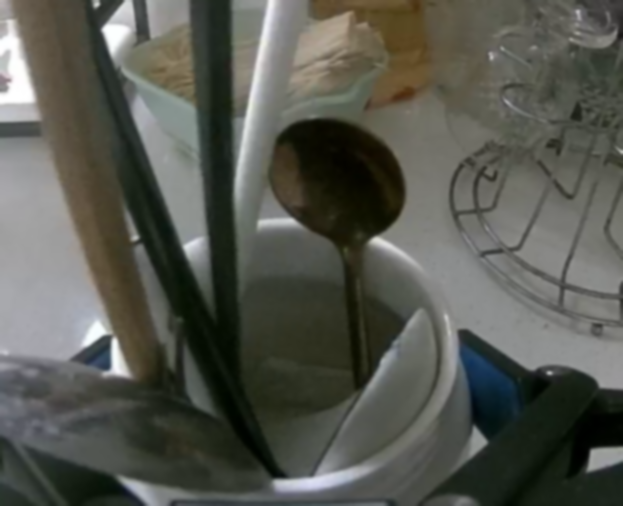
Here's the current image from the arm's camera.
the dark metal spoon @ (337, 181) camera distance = 10.9cm
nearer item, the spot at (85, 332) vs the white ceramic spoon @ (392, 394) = The white ceramic spoon @ (392, 394)
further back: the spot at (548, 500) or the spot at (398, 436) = The spot at (398, 436)
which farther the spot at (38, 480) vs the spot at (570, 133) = The spot at (570, 133)
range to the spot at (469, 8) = 39.2cm
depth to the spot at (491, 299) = 28.5cm
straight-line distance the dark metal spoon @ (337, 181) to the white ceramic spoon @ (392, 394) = 4.1cm
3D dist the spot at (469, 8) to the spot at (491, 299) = 23.2cm
